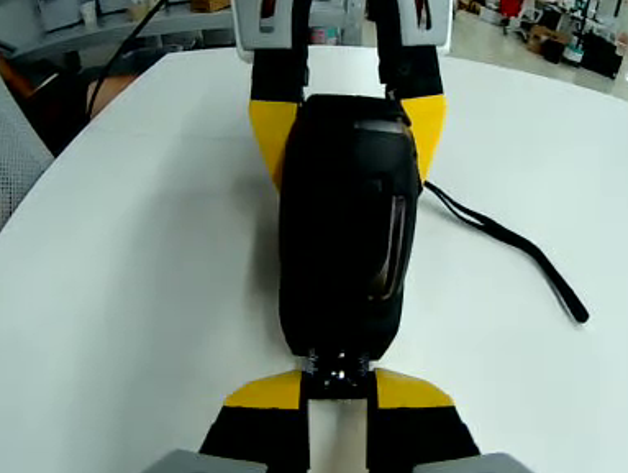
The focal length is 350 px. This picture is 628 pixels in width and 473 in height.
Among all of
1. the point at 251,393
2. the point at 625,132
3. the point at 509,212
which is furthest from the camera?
the point at 625,132

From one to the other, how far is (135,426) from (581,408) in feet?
0.67

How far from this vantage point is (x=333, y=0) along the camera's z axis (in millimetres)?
919

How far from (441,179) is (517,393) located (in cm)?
15.3

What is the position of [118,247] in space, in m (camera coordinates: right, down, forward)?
(-0.117, 0.008, 0.184)

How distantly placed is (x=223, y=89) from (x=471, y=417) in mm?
347

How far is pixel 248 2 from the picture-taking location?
11.8cm

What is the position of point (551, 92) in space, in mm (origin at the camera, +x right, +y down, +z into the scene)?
(339, -202, 380)

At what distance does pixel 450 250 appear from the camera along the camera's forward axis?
0.611 ft

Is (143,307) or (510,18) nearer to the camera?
(143,307)

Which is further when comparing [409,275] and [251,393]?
[409,275]

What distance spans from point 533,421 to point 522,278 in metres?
0.08

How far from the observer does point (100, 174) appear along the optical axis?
23.1cm

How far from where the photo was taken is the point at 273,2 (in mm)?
118

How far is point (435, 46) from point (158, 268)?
0.581 feet

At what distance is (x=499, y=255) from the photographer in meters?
0.18

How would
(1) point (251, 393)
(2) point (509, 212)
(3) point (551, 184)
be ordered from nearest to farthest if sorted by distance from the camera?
(1) point (251, 393)
(2) point (509, 212)
(3) point (551, 184)

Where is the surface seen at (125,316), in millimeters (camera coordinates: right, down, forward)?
(-95, 41, 154)

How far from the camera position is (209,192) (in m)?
0.22

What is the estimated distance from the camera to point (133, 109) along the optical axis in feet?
1.00

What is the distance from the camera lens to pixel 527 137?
282 mm

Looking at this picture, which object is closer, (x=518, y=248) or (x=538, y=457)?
(x=538, y=457)

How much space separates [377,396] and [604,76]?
18.082 feet
